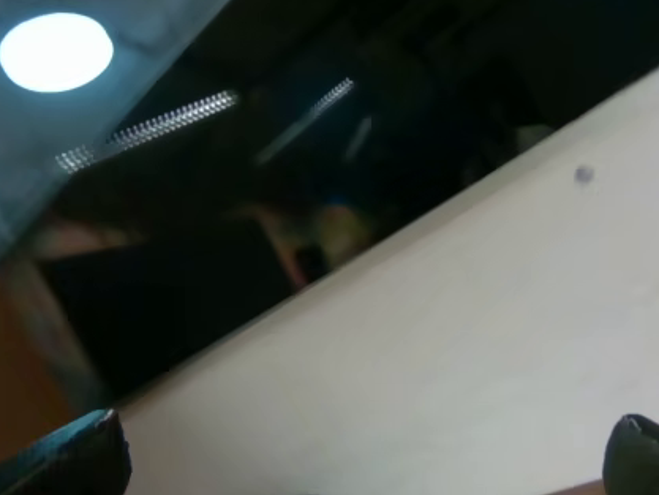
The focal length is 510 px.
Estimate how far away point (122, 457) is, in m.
0.09
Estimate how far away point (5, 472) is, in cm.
6.7
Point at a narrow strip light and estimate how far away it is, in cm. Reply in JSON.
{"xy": [149, 130], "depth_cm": 168.5}
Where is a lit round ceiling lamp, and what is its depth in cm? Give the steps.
Position in the image: (54, 49)
Edges: (56, 13), (56, 92)
Apparent size = 92 - 13 = 79 px
True size ≈ 17.4 cm
Depth = focal length × true size / apparent size = 510 × 17.4 / 79 = 112.3 cm
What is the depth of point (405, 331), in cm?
70.8
